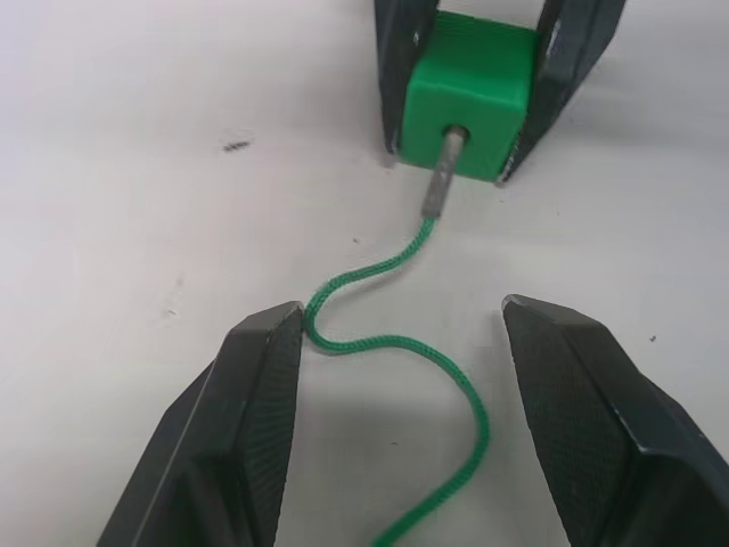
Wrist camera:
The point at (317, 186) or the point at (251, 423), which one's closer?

the point at (251, 423)

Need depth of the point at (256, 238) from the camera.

11.9 cm

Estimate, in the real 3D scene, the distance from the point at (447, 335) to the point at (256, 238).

5.5 cm

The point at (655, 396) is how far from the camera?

6.2 cm

